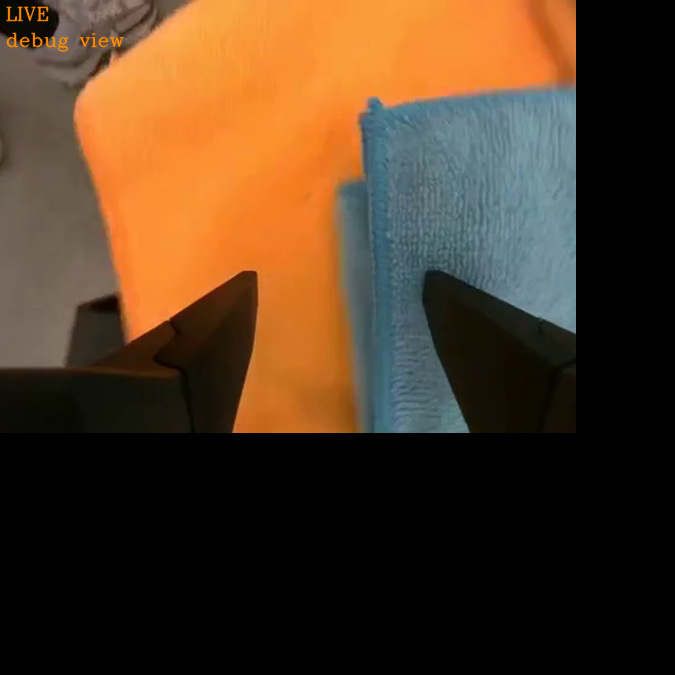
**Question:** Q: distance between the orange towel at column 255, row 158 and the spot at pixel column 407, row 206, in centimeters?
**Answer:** About 5.8 centimetres

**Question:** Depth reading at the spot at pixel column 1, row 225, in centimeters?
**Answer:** About 95.7 centimetres

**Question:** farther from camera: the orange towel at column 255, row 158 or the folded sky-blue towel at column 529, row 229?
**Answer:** The orange towel

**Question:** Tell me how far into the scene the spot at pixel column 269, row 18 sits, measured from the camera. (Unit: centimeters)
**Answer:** About 13.8 centimetres

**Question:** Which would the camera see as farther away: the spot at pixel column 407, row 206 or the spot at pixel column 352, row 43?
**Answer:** The spot at pixel column 352, row 43

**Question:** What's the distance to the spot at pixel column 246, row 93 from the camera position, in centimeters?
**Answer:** About 13.8 centimetres

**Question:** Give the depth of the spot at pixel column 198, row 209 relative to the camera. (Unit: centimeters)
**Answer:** About 13.4 centimetres

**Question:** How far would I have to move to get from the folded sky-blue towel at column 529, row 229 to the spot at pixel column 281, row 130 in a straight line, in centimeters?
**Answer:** About 8.5 centimetres

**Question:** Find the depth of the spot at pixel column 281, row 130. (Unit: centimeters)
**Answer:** About 13.9 centimetres

